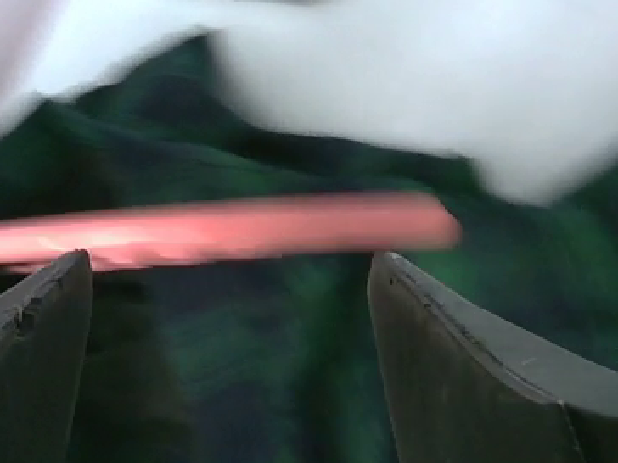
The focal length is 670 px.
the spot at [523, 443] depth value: 0.08 meters
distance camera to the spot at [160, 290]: 0.33 meters
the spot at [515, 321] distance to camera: 0.31 meters
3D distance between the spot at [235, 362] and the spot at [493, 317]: 0.23 meters
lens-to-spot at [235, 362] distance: 0.33 meters
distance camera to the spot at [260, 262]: 0.34 meters
